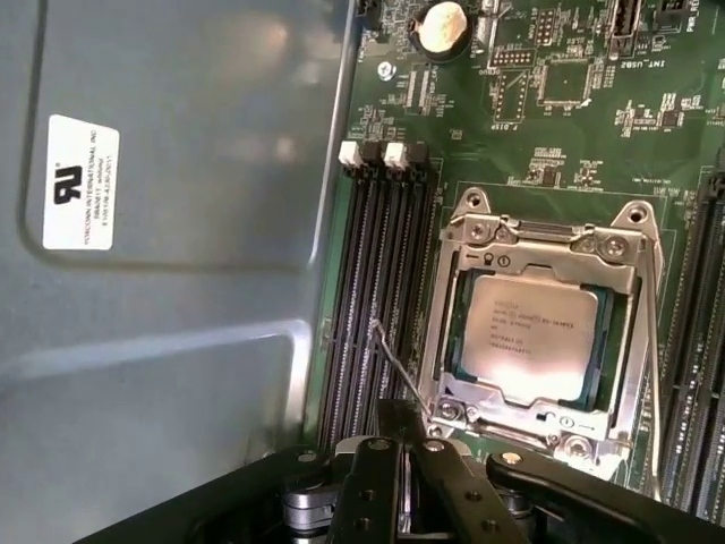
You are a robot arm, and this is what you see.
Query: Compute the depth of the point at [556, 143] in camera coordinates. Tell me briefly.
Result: Estimated at 0.160 metres.
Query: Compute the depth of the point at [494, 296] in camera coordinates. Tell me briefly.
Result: Estimated at 0.162 metres.
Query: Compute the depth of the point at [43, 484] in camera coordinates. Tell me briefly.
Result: Estimated at 0.111 metres.
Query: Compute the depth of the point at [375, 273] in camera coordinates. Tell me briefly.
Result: Estimated at 0.189 metres.
